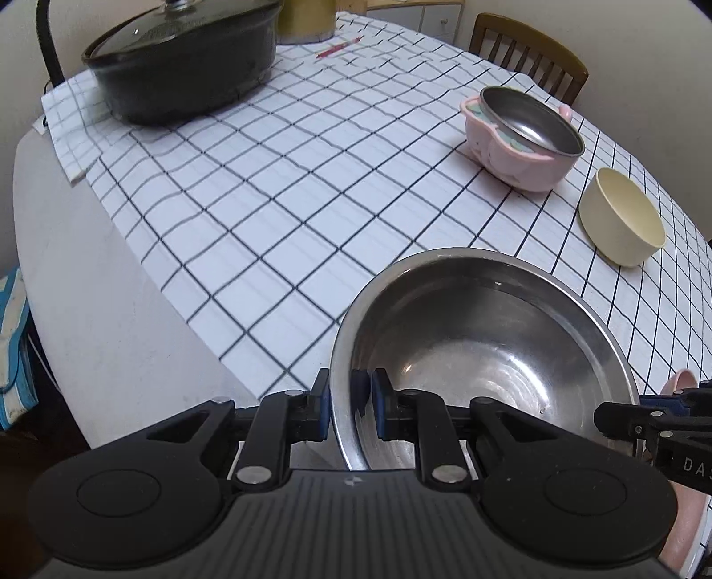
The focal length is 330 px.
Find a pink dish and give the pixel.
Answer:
(678, 382)

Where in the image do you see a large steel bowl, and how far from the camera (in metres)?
[489, 356], 0.197 metres

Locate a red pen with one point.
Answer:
(337, 46)

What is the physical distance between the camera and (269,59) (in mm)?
334

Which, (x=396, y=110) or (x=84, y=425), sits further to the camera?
(x=396, y=110)

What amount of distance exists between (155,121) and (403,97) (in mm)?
309

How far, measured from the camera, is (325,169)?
294mm

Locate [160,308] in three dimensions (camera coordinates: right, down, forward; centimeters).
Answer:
(-14.0, 0.9, 21.7)

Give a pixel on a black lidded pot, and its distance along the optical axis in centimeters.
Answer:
[187, 67], 25.0 centimeters

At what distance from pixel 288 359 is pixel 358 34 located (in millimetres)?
602

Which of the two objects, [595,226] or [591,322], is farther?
[595,226]

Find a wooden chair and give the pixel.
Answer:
(529,53)

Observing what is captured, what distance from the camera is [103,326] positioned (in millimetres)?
205

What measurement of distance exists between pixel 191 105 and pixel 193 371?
0.292 metres

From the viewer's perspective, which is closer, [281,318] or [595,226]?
[281,318]

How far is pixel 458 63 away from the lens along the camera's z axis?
18.05 inches

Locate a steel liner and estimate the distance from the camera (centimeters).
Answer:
(520, 133), 24.1 centimeters

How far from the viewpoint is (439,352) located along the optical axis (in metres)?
0.196

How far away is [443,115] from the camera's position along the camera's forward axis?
36.3 cm

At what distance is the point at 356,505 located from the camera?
2.04 inches

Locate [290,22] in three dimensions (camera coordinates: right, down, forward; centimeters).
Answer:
(-10.2, -46.1, 41.7)

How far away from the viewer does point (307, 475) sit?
6.0 cm

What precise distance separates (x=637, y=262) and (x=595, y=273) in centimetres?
6.2
